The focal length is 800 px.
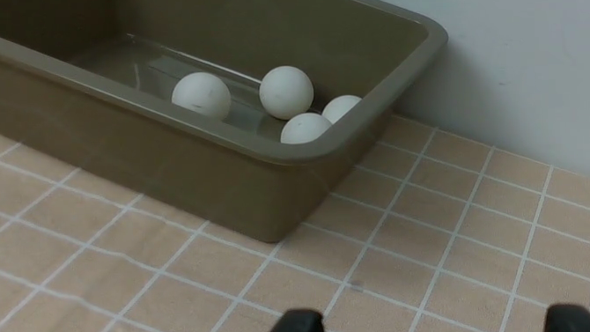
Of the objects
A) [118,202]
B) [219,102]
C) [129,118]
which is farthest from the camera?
[219,102]

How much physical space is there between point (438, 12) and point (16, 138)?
11.93 inches

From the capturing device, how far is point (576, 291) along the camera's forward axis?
0.481 m

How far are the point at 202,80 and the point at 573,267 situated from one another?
28.3 cm

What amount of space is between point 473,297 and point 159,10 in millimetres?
358

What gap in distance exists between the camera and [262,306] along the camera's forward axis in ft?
1.481

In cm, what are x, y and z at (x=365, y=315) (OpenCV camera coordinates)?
(3.9, 8.5, 45.0)

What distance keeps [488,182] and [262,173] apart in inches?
8.03

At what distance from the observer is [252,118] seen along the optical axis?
606 mm

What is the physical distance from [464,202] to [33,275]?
274mm

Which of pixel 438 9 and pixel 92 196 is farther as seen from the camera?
pixel 438 9

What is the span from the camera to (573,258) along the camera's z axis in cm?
50.7

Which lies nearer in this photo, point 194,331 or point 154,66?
point 194,331

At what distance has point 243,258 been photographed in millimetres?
483

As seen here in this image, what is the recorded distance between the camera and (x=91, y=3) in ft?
2.166

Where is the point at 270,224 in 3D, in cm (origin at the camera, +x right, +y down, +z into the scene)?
(-1.4, 3.4, 47.7)

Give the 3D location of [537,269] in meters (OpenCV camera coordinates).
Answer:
(0.154, 0.067, 0.494)

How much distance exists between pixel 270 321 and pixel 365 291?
0.061m

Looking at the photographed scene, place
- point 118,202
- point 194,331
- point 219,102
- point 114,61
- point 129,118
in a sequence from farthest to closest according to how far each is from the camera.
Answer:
point 114,61
point 219,102
point 118,202
point 129,118
point 194,331

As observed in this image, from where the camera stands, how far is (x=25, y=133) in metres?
0.545

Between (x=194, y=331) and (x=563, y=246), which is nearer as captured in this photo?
(x=194, y=331)

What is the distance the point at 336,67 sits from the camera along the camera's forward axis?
61.4 cm

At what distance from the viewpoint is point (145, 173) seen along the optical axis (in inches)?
19.79
